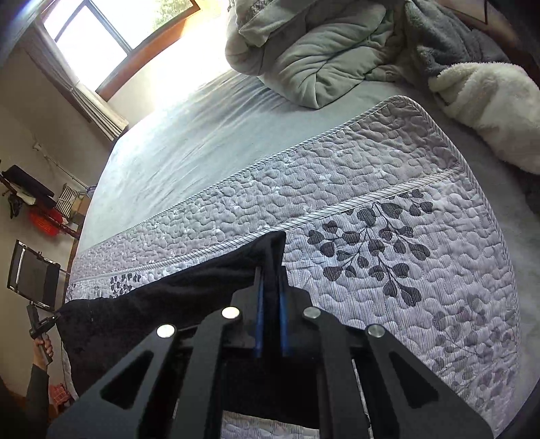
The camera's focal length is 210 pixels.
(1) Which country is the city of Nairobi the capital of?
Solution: Nairobi is the capital of Kenya.
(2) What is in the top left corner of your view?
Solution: It's a bright window with a curtain beside it.
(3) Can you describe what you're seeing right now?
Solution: I see a bedroom where a black piece of clothing lies on a bed with a pale quilted cover, with bunched-up bedding at the far side and a window at the upper left.
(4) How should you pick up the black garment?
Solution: Pinch an edge and lift gently.
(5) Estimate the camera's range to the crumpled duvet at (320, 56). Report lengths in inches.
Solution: Around 14.4 inches.
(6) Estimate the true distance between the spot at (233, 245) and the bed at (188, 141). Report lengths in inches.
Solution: Around 19.0 inches.
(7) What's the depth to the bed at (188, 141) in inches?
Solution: Around 25.2 inches.
